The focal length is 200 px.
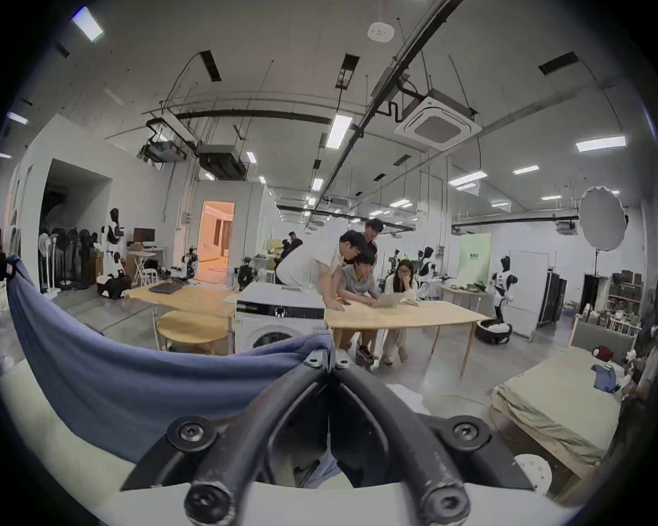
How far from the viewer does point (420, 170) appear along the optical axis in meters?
6.044

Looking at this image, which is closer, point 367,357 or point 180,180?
point 367,357

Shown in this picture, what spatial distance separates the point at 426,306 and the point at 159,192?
6867 millimetres

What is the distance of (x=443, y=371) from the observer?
1872 millimetres

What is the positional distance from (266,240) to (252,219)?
1.599 meters

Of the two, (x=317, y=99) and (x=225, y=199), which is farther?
(x=225, y=199)

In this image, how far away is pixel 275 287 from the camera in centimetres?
166.0

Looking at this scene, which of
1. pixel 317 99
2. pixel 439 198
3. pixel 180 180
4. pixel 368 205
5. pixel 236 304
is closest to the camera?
pixel 236 304

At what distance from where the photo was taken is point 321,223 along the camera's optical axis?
825.0cm

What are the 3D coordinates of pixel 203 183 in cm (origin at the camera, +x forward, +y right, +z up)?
(525.9, -401.5, 255.6)

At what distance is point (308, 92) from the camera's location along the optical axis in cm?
305.6

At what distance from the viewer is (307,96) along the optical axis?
3075 mm

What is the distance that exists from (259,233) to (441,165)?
668.5 centimetres

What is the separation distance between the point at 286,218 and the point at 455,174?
700.0 centimetres

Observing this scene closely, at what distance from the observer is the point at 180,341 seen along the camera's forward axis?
1130 mm

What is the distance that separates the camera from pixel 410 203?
22.483 feet

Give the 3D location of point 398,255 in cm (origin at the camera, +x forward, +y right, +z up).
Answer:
(656.0, 236.9, 27.1)

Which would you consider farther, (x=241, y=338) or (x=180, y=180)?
(x=180, y=180)

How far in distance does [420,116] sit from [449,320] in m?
2.652

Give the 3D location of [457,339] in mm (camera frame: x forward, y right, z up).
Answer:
(2859, 2268, -1338)

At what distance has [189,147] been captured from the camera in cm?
392.9

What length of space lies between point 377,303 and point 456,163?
6840 mm

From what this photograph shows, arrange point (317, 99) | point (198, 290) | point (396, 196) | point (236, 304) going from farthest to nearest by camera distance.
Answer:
point (396, 196), point (317, 99), point (198, 290), point (236, 304)
